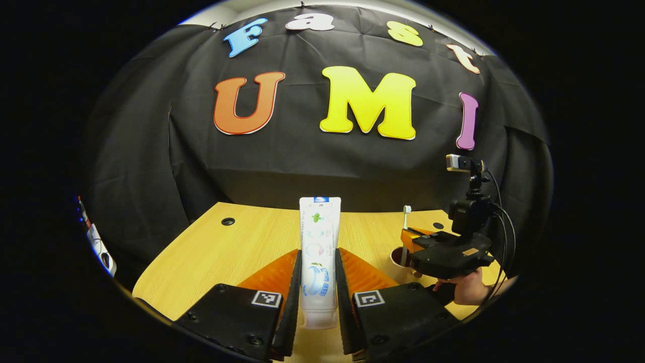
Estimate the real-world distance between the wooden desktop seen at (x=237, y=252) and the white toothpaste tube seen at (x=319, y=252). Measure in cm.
The distance is about 32.5 cm.
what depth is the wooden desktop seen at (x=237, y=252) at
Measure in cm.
About 32.8 cm.
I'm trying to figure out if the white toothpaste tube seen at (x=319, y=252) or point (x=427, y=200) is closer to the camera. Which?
The white toothpaste tube seen at (x=319, y=252) sits closer.
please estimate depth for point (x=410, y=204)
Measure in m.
Somewhere near 0.557 m.
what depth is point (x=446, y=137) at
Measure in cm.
That's 45.4 cm.
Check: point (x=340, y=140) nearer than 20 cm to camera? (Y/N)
N
